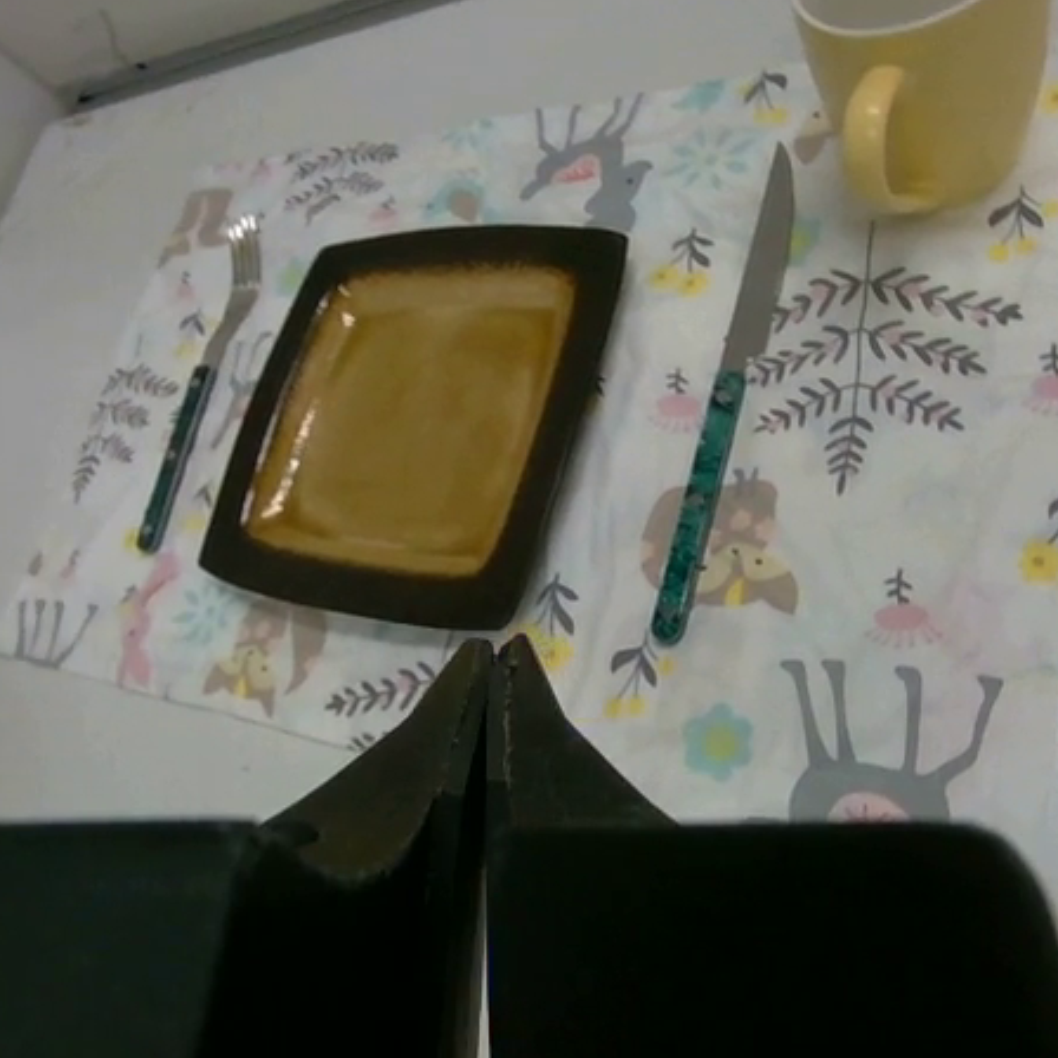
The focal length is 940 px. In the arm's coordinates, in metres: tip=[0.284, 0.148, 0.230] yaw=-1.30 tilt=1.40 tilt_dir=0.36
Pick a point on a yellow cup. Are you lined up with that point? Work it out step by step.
Yellow cup: pixel (922, 50)
Where the gripper would land if lowered straight down: (806, 854)
Offset right in the picture ≈ 0.096 m
Offset up in the picture ≈ 0.218 m
Picture right, in the arm's axes = (cos(yaw), sin(yaw)) = (cos(-1.30), sin(-1.30)) = (0.267, -0.964)
Picture up, in the arm's axes = (-sin(yaw), cos(yaw)) = (0.964, 0.267)
Move = offset right × picture right + offset up × picture up = 0.096 × (0.267, -0.964) + 0.218 × (0.964, 0.267) = (0.236, -0.034) m
Goal = tip + move = (0.284, 0.148) + (0.236, -0.034) = (0.520, 0.114) m
Length of the move = √(0.236² + (-0.034)²) = 0.238 m
Lined up (within 0.02 m)? 0.238 ≥ 0.02, so no
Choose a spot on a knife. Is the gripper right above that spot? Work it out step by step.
Knife: pixel (749, 327)
Where the gripper would land if lowered straight down: (806, 854)
Offset right in the picture ≈ 0.011 m (measured in the arm's xy plane; from this camera angle, the point appears left of the landing spot)
Offset up in the picture ≈ 0.209 m
Picture right, in the arm's axes = (cos(yaw), sin(yaw)) = (cos(-1.30), sin(-1.30)) = (0.267, -0.964)
Picture up, in the arm's axes = (-sin(yaw), cos(yaw)) = (0.964, 0.267)
Move = offset right × picture right + offset up × picture up = 0.011 × (0.267, -0.964) + 0.209 × (0.964, 0.267) = (0.204, 0.045) m
Goal = tip + move = (0.284, 0.148) + (0.204, 0.045) = (0.488, 0.193) m
Length of the move = √(0.204² + 0.045²) = 0.209 m
Lined up (within 0.02 m)? 0.209 ≥ 0.02, so no
